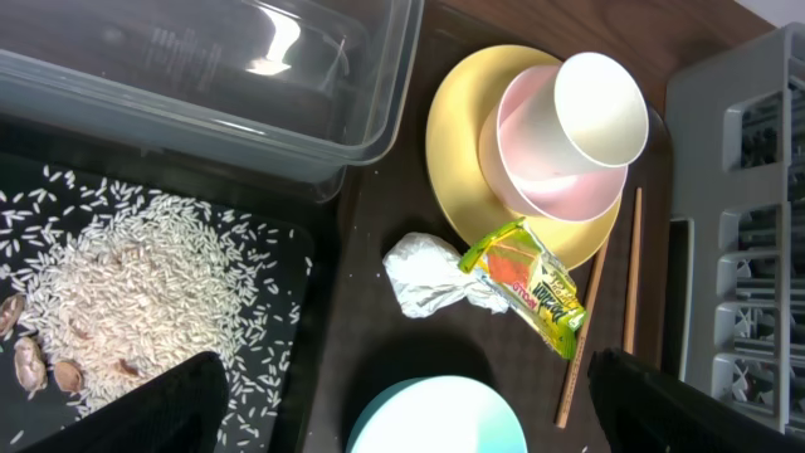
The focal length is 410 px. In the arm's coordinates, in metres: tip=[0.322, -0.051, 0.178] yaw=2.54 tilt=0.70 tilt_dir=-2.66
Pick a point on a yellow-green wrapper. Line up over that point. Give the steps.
Yellow-green wrapper: pixel (510, 259)
Where the gripper would land: (298, 318)
Offset right in the picture ~ 0.133 m
Offset up in the picture ~ 0.041 m
Picture right, in the arm's axes = (cos(yaw), sin(yaw)) = (cos(2.54), sin(2.54)) = (-0.824, 0.566)
Picture up, in the arm's axes = (-sin(yaw), cos(yaw)) = (-0.566, -0.824)
Move = offset right * picture right + offset up * picture up = 0.133 * (-0.824, 0.566) + 0.041 * (-0.566, -0.824) = (-0.133, 0.041) m
New position = tip + move = (0.322, -0.051) + (-0.133, 0.041) = (0.189, -0.010) m
Distance to move = sqrt((-0.133)**2 + 0.041**2) = 0.139 m
Already lined up (within 0.02 m)? 0.139 >= 0.02, so no
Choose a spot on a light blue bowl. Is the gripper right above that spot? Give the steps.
Light blue bowl: pixel (440, 414)
Where the gripper would land: (298, 318)
Offset right in the picture ~ 0.095 m
Offset up in the picture ~ -0.064 m
Picture right, in the arm's axes = (cos(yaw), sin(yaw)) = (cos(2.54), sin(2.54)) = (-0.824, 0.566)
Picture up, in the arm's axes = (-sin(yaw), cos(yaw)) = (-0.566, -0.824)
Move = offset right * picture right + offset up * picture up = 0.095 * (-0.824, 0.566) + (-0.064) * (-0.566, -0.824) = (-0.042, 0.107) m
New position = tip + move = (0.322, -0.051) + (-0.042, 0.107) = (0.280, 0.056) m
Distance to move = sqrt((-0.042)**2 + 0.107**2) = 0.115 m
Lined up (within 0.02 m)? 0.115 >= 0.02, so no
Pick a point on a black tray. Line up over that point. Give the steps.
Black tray: pixel (34, 145)
Where the gripper would land: (298, 318)
Offset right in the picture ~ -0.147 m
Offset up in the picture ~ 0.093 m
Picture right, in the arm's axes = (cos(yaw), sin(yaw)) = (cos(2.54), sin(2.54)) = (-0.824, 0.566)
Picture up, in the arm's axes = (-sin(yaw), cos(yaw)) = (-0.566, -0.824)
Move = offset right * picture right + offset up * picture up = -0.147 * (-0.824, 0.566) + 0.093 * (-0.566, -0.824) = (0.068, -0.160) m
New position = tip + move = (0.322, -0.051) + (0.068, -0.160) = (0.390, -0.211) m
Distance to move = sqrt(0.068**2 + (-0.160)**2) = 0.174 m
Already lined up (within 0.02 m)? 0.174 >= 0.02, so no
